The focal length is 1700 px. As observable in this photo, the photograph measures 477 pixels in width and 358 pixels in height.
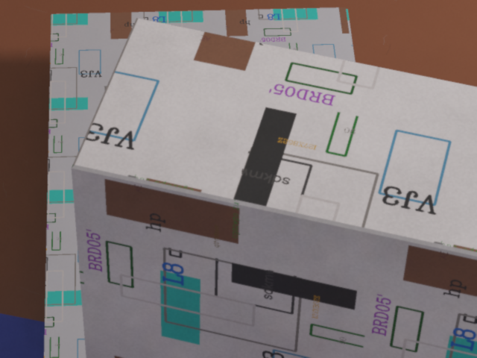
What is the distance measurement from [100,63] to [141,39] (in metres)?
0.270

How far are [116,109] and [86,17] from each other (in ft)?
1.021

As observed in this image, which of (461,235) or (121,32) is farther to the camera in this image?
(121,32)

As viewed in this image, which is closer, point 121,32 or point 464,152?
point 464,152

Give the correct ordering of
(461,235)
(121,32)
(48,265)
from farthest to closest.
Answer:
(121,32)
(48,265)
(461,235)

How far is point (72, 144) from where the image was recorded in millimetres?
732

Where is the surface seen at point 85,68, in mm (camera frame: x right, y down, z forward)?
(-68, -49, 761)

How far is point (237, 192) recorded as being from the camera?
46.0 centimetres

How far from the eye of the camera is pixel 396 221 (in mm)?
454

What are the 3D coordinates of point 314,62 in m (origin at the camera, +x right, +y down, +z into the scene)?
(0.022, -0.034, 0.492)

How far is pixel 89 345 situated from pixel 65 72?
0.254 m

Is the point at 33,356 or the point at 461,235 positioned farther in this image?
the point at 33,356

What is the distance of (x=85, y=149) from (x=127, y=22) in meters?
0.320

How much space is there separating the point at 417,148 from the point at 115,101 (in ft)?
0.282

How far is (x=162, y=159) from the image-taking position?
467 millimetres

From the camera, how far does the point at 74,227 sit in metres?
0.702

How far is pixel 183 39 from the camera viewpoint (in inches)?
19.56

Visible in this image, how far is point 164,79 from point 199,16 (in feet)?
0.992

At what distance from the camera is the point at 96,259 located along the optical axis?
493 mm

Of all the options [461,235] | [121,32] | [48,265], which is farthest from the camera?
[121,32]

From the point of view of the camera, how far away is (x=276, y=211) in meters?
0.456

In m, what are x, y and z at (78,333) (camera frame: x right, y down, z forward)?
(-0.063, 0.061, 0.668)

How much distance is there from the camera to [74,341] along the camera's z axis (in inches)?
26.19
